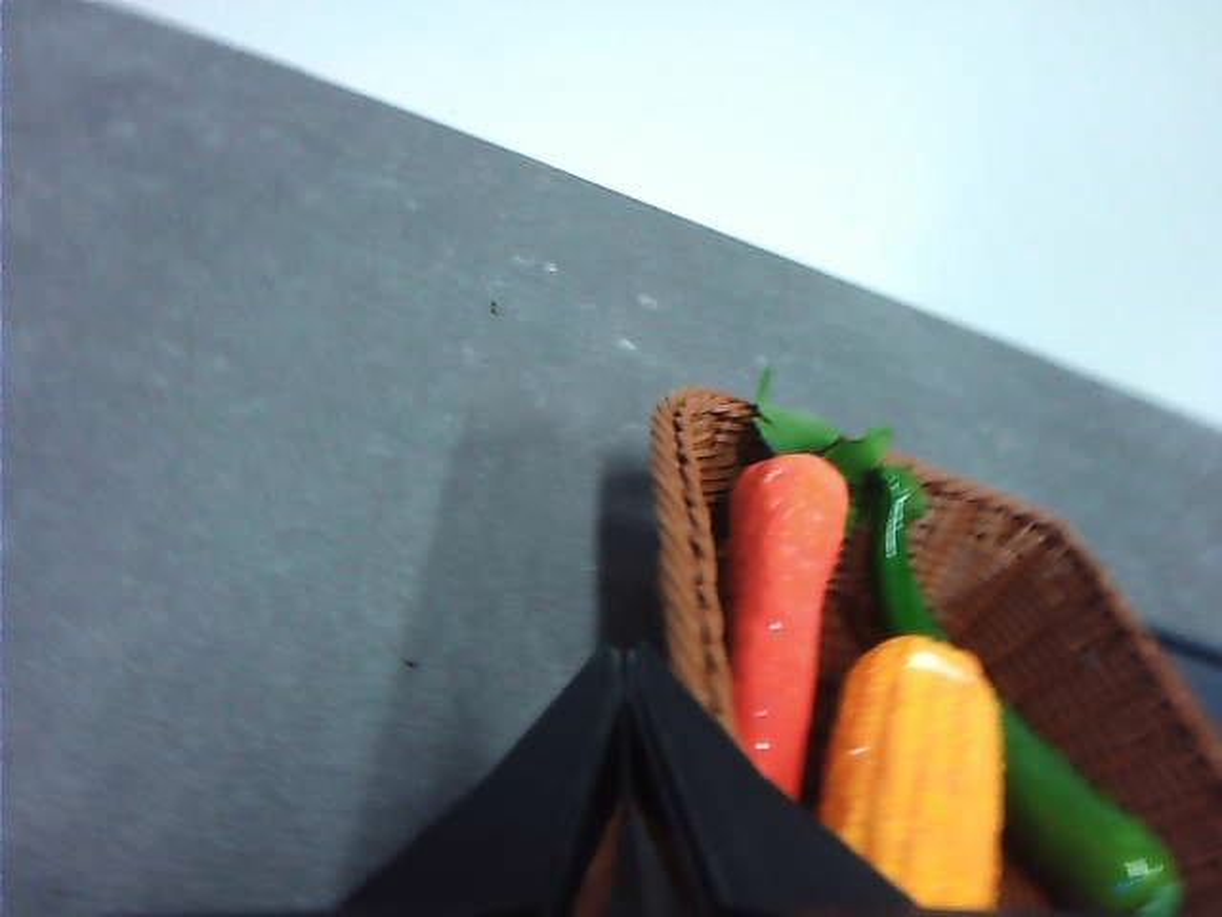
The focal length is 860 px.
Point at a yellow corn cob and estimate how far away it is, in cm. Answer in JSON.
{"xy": [917, 765], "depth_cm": 22.7}
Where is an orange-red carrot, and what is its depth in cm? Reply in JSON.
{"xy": [783, 572], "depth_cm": 27.8}
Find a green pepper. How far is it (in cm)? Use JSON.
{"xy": [1070, 824], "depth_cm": 26.1}
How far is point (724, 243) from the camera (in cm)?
73.1
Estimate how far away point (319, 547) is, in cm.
28.4
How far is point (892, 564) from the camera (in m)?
0.327
